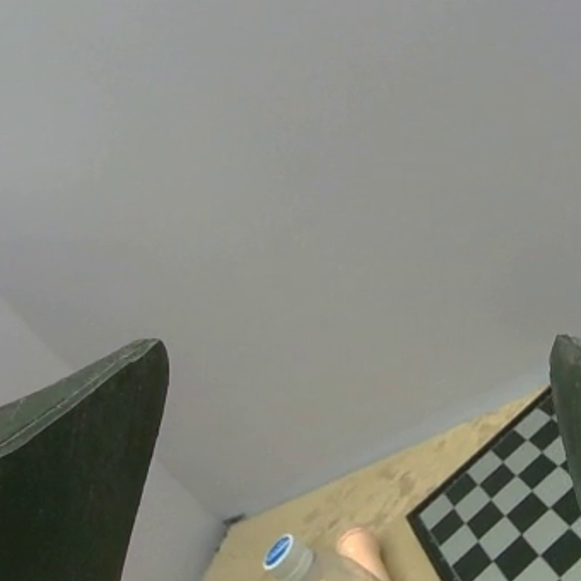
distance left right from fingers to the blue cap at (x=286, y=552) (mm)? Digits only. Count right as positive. -51
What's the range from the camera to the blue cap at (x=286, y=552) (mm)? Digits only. 470
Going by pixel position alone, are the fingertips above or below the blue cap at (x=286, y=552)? above
